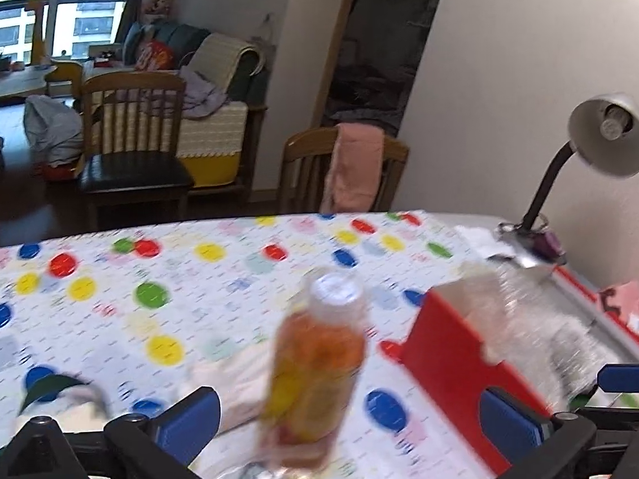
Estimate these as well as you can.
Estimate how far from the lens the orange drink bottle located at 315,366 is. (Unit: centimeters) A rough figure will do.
26 cm.
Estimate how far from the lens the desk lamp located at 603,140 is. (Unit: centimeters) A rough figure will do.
55 cm.
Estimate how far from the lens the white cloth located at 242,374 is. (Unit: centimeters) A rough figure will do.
36 cm.
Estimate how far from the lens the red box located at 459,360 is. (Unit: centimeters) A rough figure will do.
40 cm.
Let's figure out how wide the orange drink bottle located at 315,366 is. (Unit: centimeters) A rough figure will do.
6 cm.
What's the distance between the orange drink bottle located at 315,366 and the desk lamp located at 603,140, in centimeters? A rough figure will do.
58 cm.
